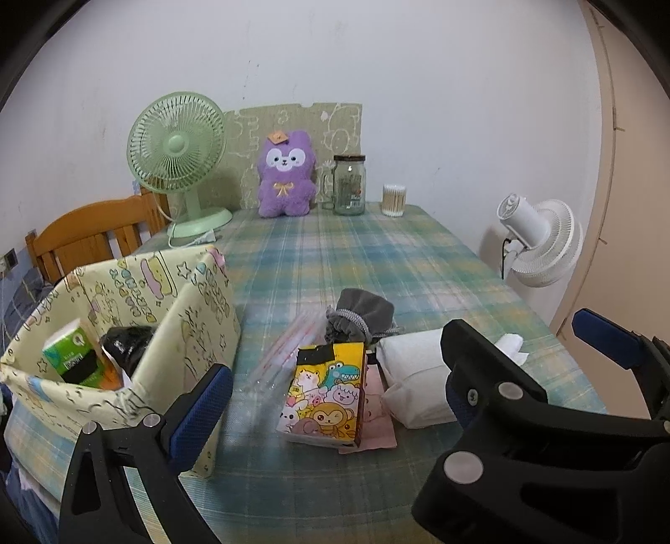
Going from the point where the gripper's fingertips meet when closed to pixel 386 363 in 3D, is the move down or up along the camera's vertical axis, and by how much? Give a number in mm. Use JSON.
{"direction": "down", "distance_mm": 22}

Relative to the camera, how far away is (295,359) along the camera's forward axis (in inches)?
7.77

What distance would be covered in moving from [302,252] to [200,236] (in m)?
0.265

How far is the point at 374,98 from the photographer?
1.711 feet

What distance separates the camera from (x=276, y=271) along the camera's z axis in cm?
35.6

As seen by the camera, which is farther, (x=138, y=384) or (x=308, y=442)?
(x=308, y=442)

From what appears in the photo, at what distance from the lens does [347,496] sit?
12.3cm

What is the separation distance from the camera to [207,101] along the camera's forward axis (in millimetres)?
353

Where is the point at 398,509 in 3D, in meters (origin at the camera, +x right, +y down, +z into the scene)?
(0.037, 0.133, 0.113)

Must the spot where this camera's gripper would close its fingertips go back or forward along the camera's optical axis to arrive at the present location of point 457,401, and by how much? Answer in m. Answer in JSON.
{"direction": "back", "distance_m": 0.063}

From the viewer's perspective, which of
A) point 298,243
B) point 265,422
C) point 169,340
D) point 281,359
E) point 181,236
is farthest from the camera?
point 181,236

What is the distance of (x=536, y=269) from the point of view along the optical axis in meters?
0.554

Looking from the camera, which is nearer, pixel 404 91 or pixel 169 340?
pixel 169 340

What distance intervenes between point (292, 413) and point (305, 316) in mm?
124

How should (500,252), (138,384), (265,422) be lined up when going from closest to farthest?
1. (138,384)
2. (265,422)
3. (500,252)

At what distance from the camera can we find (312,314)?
0.268m

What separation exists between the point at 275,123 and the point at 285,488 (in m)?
0.702

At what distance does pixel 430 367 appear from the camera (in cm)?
16.6

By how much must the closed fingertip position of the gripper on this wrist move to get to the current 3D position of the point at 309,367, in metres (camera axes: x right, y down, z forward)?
(-0.020, 0.019, 0.048)

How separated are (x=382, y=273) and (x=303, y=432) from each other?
0.830 feet

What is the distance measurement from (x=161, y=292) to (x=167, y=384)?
5.49 inches

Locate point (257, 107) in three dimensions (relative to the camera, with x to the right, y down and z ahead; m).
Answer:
(-0.203, -0.469, 0.508)

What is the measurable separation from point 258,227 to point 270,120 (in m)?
0.297

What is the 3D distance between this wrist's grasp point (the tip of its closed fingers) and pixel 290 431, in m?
0.059

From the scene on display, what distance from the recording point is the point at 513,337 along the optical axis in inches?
7.96

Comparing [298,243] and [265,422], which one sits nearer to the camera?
[265,422]

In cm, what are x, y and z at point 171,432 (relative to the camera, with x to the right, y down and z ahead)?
(-5.3, 4.5, 6.0)
